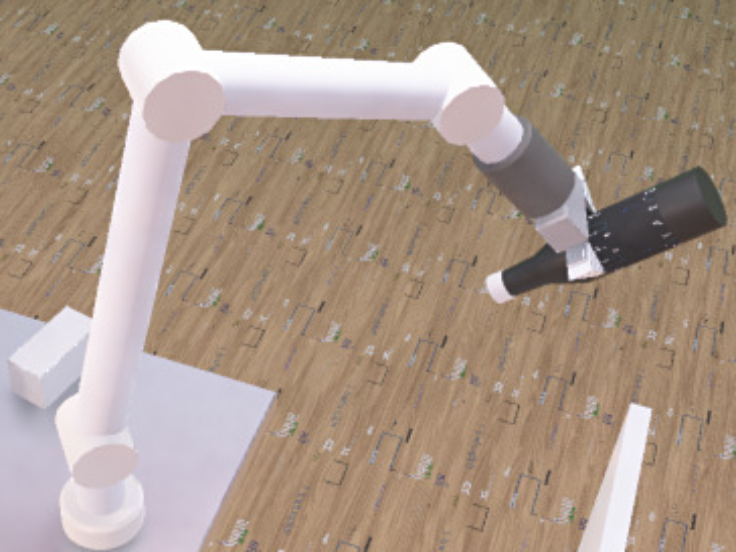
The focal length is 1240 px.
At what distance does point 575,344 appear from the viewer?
106.13 inches

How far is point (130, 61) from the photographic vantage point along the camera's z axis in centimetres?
87.0

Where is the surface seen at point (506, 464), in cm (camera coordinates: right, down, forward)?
(26.8, 36.6, 243.5)

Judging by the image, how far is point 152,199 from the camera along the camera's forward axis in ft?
3.010

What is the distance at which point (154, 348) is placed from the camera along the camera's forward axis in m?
2.569

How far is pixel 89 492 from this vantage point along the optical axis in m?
1.124

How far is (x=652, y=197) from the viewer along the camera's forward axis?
1155 mm

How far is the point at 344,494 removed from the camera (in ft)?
7.683

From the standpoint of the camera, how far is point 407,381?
2.571m

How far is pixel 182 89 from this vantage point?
2.790 ft
